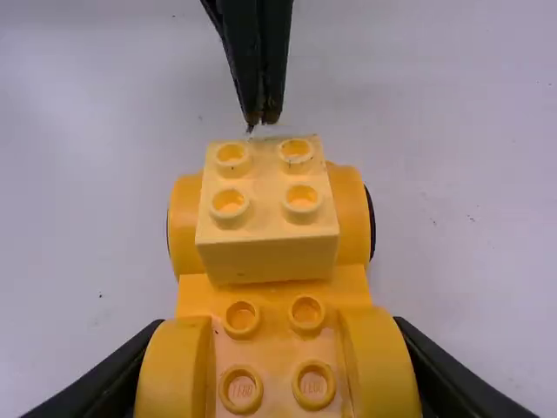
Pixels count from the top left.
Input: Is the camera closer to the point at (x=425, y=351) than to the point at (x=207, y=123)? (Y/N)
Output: Y.
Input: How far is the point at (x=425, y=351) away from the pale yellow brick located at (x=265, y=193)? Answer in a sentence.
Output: That's roughly 0.050m.
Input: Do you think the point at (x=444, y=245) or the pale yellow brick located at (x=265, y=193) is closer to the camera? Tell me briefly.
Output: The pale yellow brick located at (x=265, y=193).
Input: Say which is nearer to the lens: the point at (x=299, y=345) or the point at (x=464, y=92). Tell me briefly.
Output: The point at (x=299, y=345), I think.
